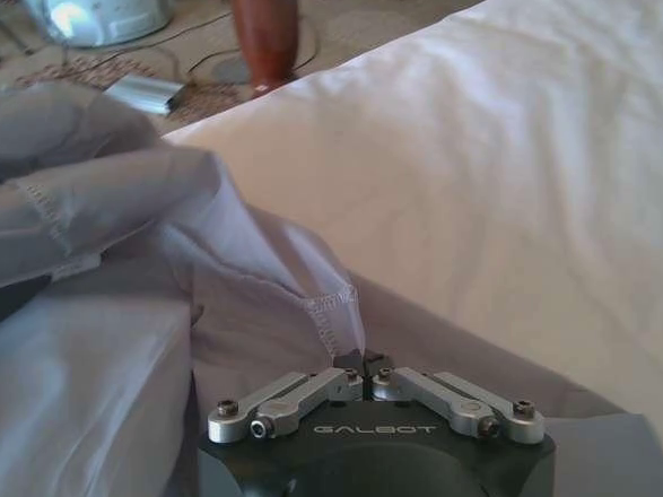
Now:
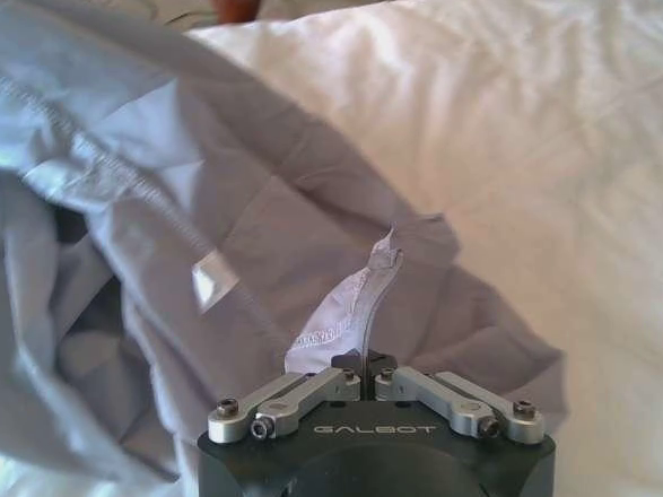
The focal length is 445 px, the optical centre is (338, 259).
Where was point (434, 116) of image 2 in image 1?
[570, 171]
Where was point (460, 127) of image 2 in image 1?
[610, 180]
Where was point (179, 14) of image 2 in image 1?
[200, 58]
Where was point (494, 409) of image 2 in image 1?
on the gripper
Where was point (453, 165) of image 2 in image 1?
[623, 244]
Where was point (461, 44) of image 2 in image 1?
[563, 55]
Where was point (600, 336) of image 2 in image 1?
out of view
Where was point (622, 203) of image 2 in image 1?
out of view
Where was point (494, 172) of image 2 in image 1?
out of view
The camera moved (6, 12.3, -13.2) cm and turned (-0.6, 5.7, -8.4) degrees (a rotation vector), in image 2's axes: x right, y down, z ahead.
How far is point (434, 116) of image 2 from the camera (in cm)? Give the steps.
In image 1: (570, 171)
Lens distortion: small
Without the rotation = (570, 171) rotated by (0.6, -5.7, 8.4) degrees = (527, 201)
Shift in x = 527 − 434 = 93 px
Pixels from centre = 527 − 338 = 189 px
Depth = (focal length × move right − pixels from centre × move ahead) / shift = (445 × 6 − 189 × (-13.2)) / 93 = (2670 − (-2494.8)) / 93 = 5164.8 / 93 = 55.5 cm
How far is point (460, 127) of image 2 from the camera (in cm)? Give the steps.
In image 1: (610, 180)
Lens distortion: small
Without the rotation = (610, 180) rotated by (0.6, -5.7, 8.4) degrees = (561, 215)
Shift in x = 561 − 460 = 101 px
Pixels from centre = 561 − 338 = 223 px
Depth = (focal length × move right − pixels from centre × move ahead) / shift = (445 × 6 − 223 × (-13.2)) / 101 = (2670 − (-2943.6)) / 101 = 5613.6 / 101 = 55.6 cm
